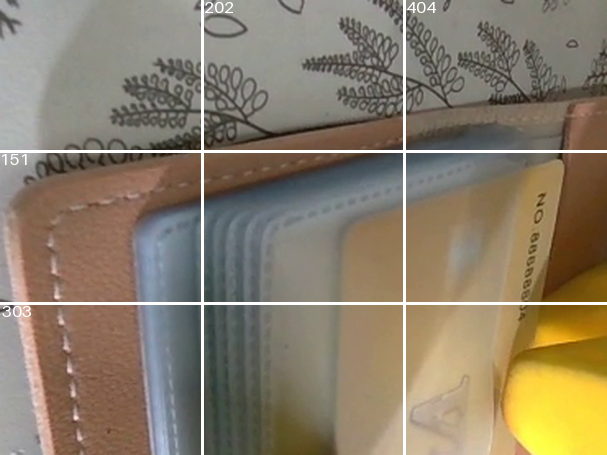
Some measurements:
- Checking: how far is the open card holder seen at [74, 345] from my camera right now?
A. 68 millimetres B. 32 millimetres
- A
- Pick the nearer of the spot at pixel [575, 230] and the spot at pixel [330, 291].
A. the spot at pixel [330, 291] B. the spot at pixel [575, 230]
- A
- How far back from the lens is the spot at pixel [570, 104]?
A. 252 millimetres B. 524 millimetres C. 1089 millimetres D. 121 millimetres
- D
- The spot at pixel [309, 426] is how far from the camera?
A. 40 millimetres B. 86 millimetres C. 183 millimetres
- B
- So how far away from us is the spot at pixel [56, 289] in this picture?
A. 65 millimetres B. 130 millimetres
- A
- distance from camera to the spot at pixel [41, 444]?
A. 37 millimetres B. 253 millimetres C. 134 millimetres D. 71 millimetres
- D
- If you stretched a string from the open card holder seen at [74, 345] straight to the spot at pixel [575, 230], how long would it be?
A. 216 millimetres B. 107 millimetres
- B
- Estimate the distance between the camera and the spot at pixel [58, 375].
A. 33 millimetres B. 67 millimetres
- B
